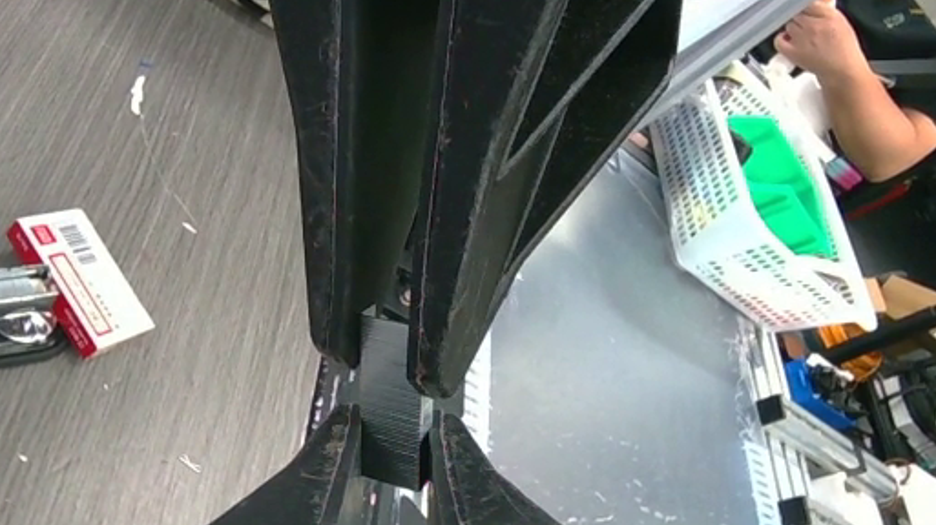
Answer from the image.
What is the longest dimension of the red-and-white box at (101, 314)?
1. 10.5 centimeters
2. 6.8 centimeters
2
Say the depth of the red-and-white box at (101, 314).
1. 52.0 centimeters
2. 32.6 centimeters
2
